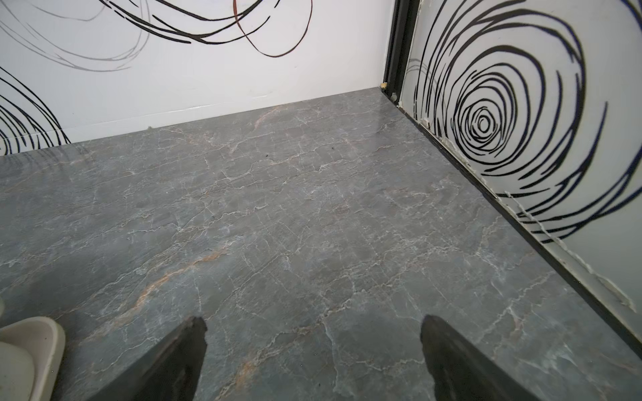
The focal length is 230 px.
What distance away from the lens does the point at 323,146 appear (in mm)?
314

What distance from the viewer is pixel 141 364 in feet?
0.216

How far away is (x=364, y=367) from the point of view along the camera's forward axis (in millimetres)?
149

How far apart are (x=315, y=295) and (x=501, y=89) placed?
0.990 ft

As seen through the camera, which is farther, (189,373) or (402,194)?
(402,194)

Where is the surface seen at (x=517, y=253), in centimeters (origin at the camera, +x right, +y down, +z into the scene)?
(17.7, 4.4, 19.4)

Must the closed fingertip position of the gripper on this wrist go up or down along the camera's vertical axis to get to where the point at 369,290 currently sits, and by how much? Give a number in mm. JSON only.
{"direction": "down", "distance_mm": 19}

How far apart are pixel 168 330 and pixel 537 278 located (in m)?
0.294

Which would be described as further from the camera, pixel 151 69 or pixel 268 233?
pixel 151 69

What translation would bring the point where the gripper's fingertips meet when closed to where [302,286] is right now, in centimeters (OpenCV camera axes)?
(-0.8, 1.7, 9.1)

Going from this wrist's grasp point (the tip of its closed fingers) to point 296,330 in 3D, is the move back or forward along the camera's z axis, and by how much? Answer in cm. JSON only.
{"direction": "forward", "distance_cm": 7.0}

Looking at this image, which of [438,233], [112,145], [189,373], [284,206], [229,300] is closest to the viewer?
[189,373]

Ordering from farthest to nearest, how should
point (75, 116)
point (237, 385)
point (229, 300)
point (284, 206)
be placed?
1. point (75, 116)
2. point (284, 206)
3. point (229, 300)
4. point (237, 385)

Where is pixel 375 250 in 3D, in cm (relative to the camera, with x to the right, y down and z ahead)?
(5.6, 4.4, 20.4)

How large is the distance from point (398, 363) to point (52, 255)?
1.091ft

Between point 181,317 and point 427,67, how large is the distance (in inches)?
18.16

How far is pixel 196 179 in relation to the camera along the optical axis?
0.934 ft

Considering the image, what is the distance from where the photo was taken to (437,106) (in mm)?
368

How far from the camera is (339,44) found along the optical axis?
39.9cm

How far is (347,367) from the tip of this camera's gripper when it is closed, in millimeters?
82

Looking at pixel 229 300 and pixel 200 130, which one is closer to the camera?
pixel 229 300

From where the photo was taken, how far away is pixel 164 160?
31.9 cm

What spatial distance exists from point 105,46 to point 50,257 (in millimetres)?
301

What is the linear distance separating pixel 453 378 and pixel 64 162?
50.8 centimetres

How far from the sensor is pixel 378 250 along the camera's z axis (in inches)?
8.04

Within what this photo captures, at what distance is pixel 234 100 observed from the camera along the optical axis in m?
0.424

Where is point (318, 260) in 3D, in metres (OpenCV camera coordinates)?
(0.005, 0.051, 0.201)
